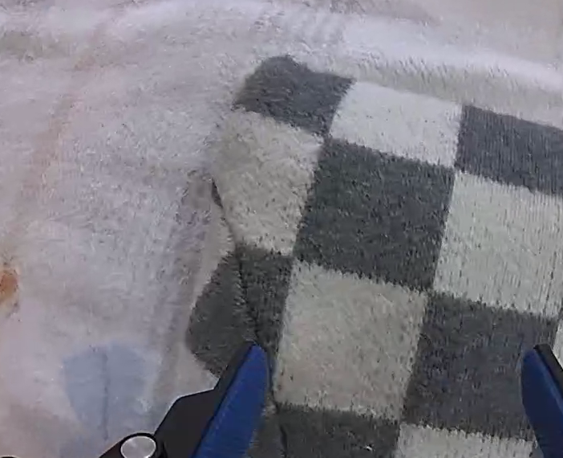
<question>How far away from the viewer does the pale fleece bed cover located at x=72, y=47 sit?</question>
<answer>I'd say 28.1 cm.</answer>
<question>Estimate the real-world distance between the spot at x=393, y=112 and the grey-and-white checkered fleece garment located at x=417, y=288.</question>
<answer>Estimated: 7.5 cm.</answer>
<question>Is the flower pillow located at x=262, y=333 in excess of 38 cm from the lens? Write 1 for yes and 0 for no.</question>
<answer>I can't see the flower pillow here.</answer>
